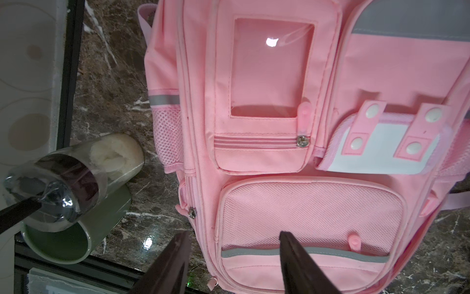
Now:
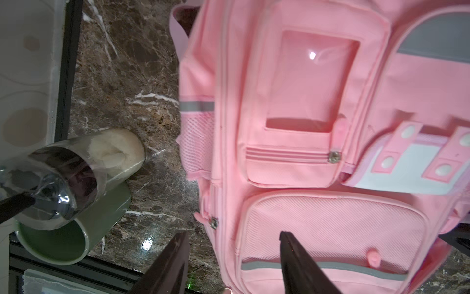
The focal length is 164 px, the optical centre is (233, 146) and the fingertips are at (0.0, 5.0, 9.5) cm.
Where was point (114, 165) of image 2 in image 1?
[114, 168]
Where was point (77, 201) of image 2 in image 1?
[80, 205]
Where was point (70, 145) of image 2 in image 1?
[73, 152]
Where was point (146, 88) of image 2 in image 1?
[145, 95]
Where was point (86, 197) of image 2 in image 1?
[89, 201]
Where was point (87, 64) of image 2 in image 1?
[88, 72]
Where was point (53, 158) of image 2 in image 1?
[57, 165]
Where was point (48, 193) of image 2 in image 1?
[53, 198]
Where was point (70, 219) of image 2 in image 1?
[73, 222]
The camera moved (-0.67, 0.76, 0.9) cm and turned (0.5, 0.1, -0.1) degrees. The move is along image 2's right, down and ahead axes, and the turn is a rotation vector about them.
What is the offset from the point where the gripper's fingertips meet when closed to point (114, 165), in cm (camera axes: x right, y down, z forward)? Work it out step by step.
Match in image 1: (114, 168)
Lens distortion: small
Corrected for the turn = (114, 168) rotated by (-0.5, -0.1, 0.1) degrees = (113, 169)
Disparity in y = 169 - 165 = 4 px, too small to triangulate
Depth ≈ 18.8 cm
Right of the camera ≈ -13.7 cm
Down from the camera ≈ 2.0 cm
From the fingertips = (right, down, depth) - fingertips = (-13.7, 2.0, 18.8) - (0.0, 5.0, 9.5) = (-13.7, -3.0, 9.3) cm
Between the fingers? no
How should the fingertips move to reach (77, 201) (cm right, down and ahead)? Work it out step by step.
Match in image 1: (80, 205)
Lens distortion: small
Corrected for the turn = (80, 205) rotated by (-0.5, -0.1, 0.1) degrees = (79, 206)
Disparity in y = 206 - 201 = 5 px, too small to triangulate
Depth ≈ 14.6 cm
Right of the camera ≈ -14.0 cm
Down from the camera ≈ 4.6 cm
From the fingertips = (right, down, depth) - fingertips = (-14.0, 4.6, 14.6) - (0.0, 5.0, 9.5) = (-14.0, -0.4, 5.1) cm
Between the fingers? no
